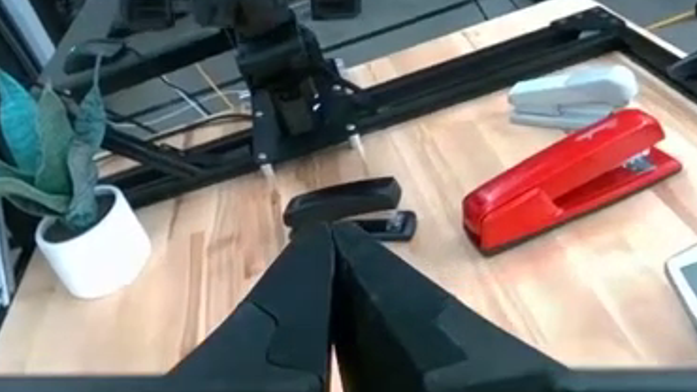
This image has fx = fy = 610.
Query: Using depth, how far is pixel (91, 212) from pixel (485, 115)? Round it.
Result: 17 in
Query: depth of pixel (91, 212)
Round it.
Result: 23 in
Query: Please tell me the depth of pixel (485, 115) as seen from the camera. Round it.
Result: 26 in
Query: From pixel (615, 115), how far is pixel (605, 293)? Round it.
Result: 6 in
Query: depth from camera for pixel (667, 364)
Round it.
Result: 16 in
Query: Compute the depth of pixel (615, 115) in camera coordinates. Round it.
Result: 20 in
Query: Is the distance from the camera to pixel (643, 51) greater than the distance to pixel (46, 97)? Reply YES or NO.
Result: YES
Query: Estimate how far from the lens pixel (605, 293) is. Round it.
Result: 18 in
